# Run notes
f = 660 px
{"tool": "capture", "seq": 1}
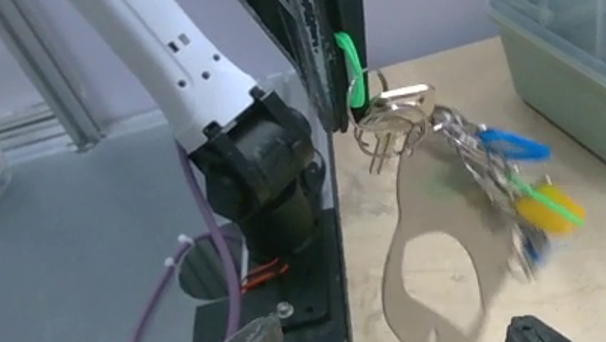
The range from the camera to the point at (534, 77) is 59 cm.
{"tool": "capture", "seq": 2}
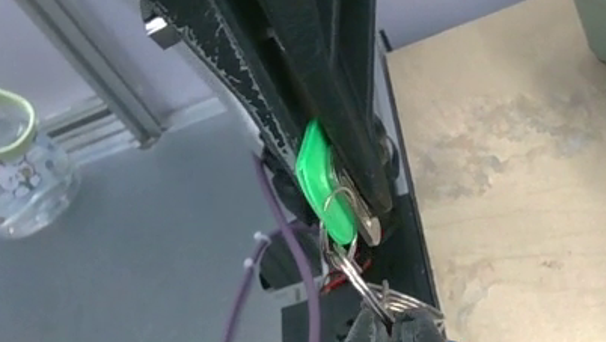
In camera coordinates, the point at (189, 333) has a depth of 60 cm.
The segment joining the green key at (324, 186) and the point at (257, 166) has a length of 58 cm.
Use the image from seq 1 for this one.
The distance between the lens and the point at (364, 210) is 62 cm.
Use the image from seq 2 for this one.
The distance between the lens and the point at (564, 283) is 47 cm.
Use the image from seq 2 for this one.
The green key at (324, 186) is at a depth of 15 cm.
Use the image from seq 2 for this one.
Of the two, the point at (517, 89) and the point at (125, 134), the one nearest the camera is the point at (517, 89).
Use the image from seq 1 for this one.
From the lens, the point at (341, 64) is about 20 cm away.
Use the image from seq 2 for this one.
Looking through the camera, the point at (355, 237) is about 15 cm away.
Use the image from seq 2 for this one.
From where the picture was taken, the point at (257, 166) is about 72 cm away.
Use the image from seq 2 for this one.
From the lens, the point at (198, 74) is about 82 cm away.
